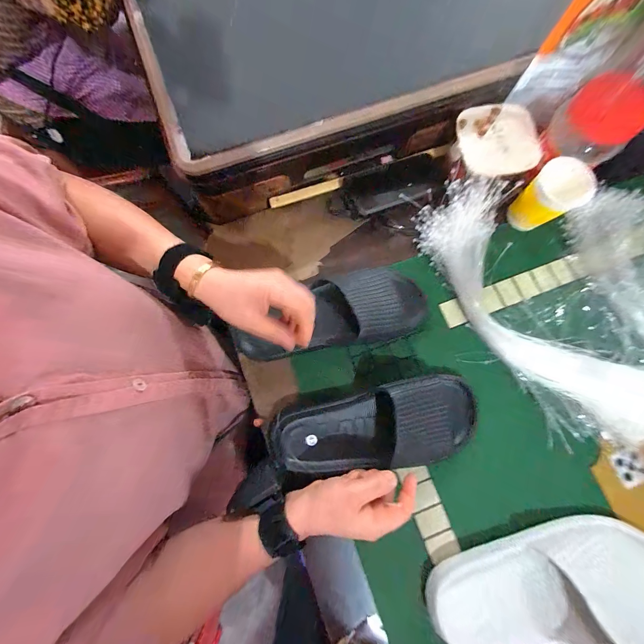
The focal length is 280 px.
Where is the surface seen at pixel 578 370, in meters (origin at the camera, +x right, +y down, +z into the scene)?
(0.339, 0.064, 0.372)

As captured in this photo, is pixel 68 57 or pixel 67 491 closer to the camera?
pixel 67 491

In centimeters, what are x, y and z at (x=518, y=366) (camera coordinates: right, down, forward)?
(26.8, 6.1, 38.5)

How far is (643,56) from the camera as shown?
34.0 centimetres

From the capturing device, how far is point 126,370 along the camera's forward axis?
0.232 meters

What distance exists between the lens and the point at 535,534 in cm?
33.8

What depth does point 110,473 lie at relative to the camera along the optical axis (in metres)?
0.213

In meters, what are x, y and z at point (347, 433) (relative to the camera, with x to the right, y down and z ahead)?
(0.034, 0.147, 0.369)

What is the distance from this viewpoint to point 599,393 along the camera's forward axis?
0.372m

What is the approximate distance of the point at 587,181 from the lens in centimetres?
36.8

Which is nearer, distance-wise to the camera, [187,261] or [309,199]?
[187,261]

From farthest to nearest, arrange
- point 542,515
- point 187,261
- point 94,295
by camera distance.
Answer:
point 542,515
point 187,261
point 94,295

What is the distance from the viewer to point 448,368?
399 millimetres

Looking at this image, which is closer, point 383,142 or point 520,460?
point 520,460

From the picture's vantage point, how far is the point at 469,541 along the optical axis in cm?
35.3

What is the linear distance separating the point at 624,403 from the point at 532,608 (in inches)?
10.65

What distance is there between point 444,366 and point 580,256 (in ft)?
0.896

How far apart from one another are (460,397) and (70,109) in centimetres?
94.5

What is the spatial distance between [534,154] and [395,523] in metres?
0.514

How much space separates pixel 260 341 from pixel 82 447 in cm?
21.7

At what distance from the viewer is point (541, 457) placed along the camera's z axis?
37.5 centimetres

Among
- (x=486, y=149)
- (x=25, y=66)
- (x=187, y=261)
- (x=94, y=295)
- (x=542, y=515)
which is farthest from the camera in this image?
(x=25, y=66)

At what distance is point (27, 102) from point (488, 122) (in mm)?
872
